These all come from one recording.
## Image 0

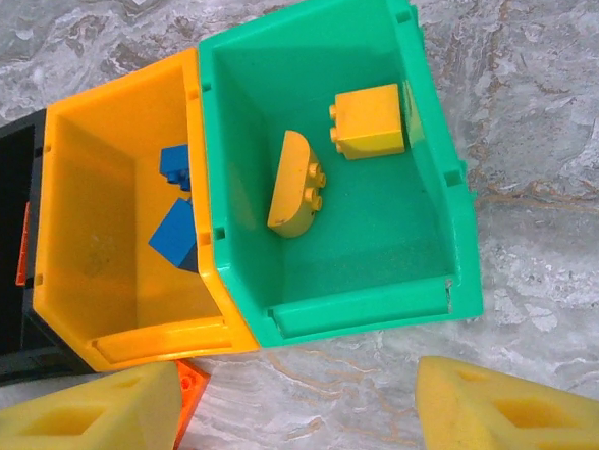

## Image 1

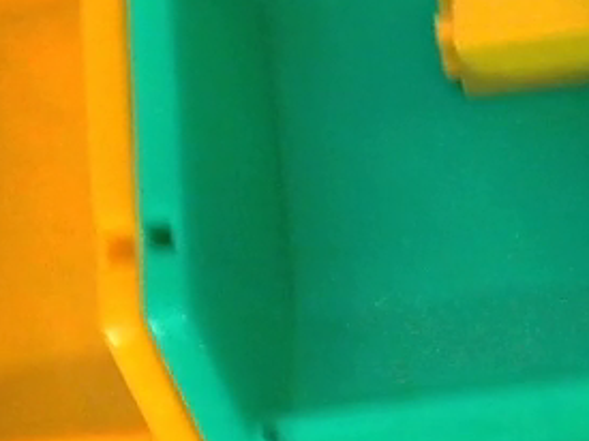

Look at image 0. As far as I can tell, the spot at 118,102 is 26 centimetres from the camera.
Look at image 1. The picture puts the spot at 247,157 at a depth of 22 centimetres.
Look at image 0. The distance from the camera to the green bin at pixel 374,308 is 21 centimetres.
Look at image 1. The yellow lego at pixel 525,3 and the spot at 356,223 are 7 centimetres apart.
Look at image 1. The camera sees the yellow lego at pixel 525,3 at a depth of 21 centimetres.
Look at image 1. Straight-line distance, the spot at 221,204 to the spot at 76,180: 10 centimetres.
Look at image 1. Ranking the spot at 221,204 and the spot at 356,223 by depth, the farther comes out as the spot at 356,223.
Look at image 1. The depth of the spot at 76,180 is 27 centimetres.
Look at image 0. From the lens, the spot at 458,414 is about 7 centimetres away.
